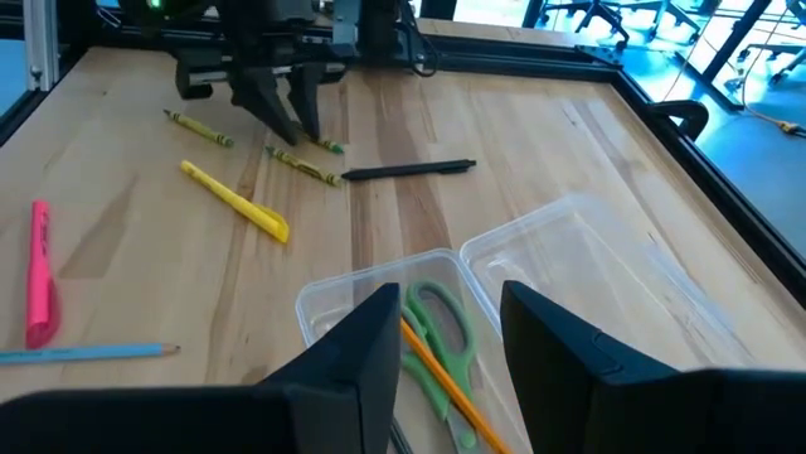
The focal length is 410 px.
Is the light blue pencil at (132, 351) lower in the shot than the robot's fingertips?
yes

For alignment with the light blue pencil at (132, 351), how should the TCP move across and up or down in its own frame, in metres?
left by 0.192 metres; down by 0.111 metres

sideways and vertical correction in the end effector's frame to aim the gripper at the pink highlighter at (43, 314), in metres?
left by 0.252 metres; down by 0.089 metres

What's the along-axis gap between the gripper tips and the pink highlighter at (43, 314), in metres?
approx. 0.133 metres

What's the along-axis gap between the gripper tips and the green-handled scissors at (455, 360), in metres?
approx. 0.139 metres

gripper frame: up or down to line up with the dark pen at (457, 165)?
down

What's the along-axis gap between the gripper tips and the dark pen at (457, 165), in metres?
approx. 0.339 metres

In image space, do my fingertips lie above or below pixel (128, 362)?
above

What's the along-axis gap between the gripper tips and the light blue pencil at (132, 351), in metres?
approx. 0.124 metres

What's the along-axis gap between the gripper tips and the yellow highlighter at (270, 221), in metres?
approx. 0.230 metres

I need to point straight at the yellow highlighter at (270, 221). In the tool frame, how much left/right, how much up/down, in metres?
left by 0.129 metres; down by 0.058 metres

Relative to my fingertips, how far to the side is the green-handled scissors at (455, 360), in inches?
right by 0.8 inches

